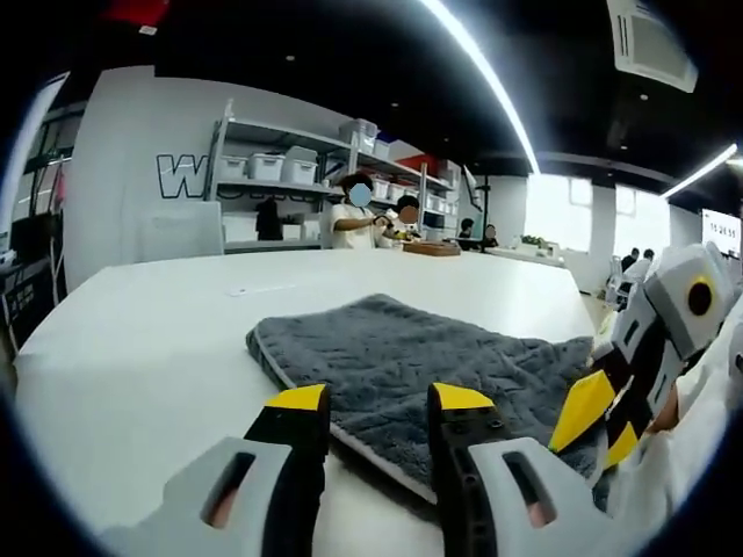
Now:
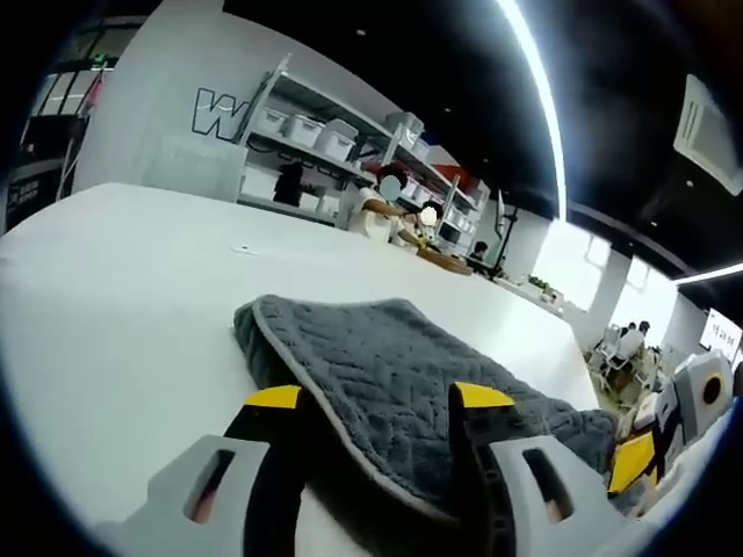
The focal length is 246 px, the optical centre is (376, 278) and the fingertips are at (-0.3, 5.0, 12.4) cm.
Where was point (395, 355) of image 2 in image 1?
[379, 339]
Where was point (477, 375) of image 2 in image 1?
[446, 334]
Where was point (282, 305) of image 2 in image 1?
[276, 324]
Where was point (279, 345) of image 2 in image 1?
[269, 358]
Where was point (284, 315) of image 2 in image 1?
[276, 332]
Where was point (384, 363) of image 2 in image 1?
[370, 346]
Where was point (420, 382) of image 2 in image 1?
[402, 353]
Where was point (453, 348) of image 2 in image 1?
[424, 321]
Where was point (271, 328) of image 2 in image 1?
[265, 346]
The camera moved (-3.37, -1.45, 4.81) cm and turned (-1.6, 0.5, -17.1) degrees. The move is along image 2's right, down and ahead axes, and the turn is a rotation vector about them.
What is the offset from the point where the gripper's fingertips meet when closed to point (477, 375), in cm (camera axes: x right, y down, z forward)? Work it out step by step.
Same point in image 1: (446, 334)
Lens distortion: too large to triangulate
Depth ≈ 20.4 cm
Right of the camera ≈ 9.5 cm
Down from the camera ≈ 9.1 cm
From the fingertips = (right, down, depth) − fingertips = (9.5, 9.1, 20.4) − (-0.3, 5.0, 12.4) = (9.8, 4.1, 8.0) cm
If I closed now, would that point be between the fingertips? no
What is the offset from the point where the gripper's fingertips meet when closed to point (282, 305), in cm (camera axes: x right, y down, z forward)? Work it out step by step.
Same point in image 1: (276, 324)
Lens distortion: small
Without the rotation = (276, 324) rotated by (1.6, -0.5, 17.1) degrees = (266, 285)
Shift in y = 285 − 305 = -20 px
Pixels from centre = 285 − 278 = 7 px
Depth = (focal length × move down − pixels from centre × move ahead) ÷ shift = (246 × (-1.45) − 7 × 4.81) ÷ (-20) = (-356.7 − 33.67) ÷ (-20) = -390.37 ÷ (-20) = 19.5 cm
Right of the camera ≈ -7.9 cm
Down from the camera ≈ 2.3 cm
From the fingertips = (right, down, depth) − fingertips = (-7.9, 2.3, 19.5) − (-0.3, 5.0, 12.4) = (-7.6, -2.7, 7.1) cm
If I closed now, would that point be between the fingertips? no
